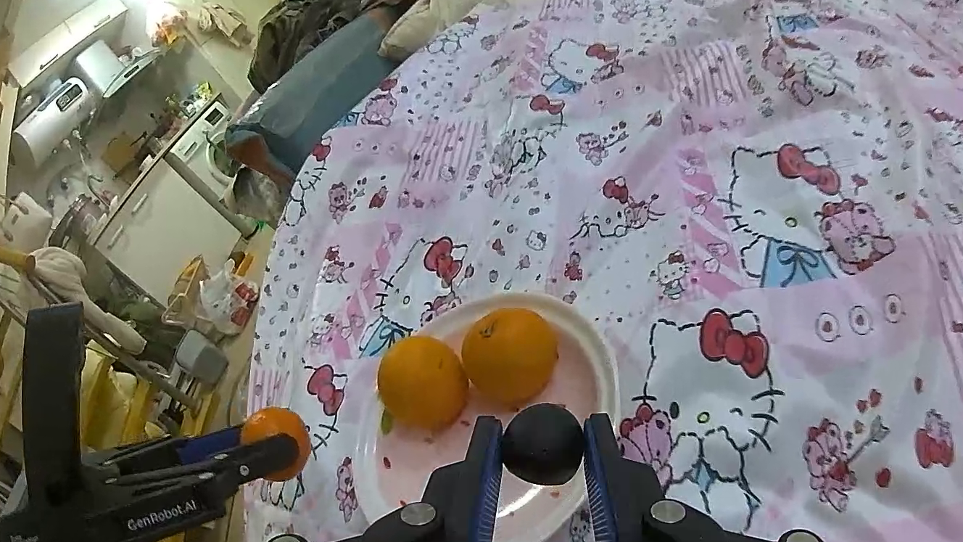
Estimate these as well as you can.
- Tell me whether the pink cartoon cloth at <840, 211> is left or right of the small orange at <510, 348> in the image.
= right
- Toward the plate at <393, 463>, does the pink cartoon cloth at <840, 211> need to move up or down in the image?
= down
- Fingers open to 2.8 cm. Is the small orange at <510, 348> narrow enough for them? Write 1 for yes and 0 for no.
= 0
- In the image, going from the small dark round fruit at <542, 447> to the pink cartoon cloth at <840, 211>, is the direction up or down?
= up
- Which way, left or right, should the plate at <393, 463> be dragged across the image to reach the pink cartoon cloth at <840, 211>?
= right
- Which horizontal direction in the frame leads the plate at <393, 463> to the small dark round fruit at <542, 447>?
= right
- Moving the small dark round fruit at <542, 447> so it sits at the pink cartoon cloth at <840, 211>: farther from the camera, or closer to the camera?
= farther
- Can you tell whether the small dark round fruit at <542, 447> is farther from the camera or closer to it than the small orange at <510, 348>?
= closer
